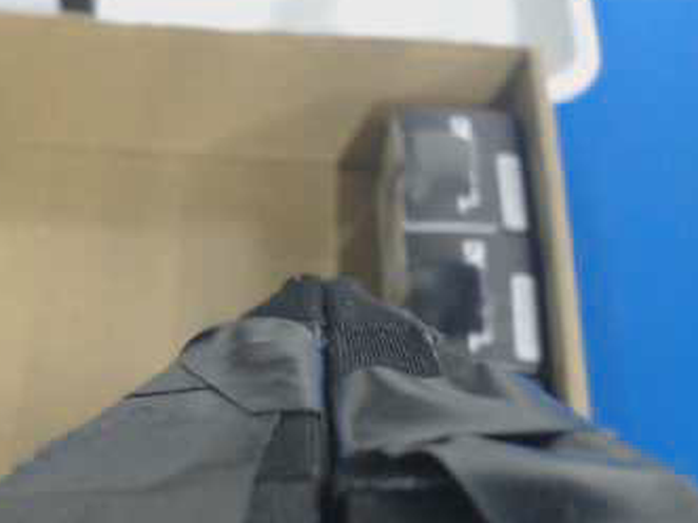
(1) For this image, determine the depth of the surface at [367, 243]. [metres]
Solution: 0.523 meters
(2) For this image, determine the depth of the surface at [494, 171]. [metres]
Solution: 0.489 meters
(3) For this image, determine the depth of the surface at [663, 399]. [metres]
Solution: 0.491 meters
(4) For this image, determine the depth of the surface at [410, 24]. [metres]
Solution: 0.599 meters
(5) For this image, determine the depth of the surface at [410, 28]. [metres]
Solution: 0.597 meters
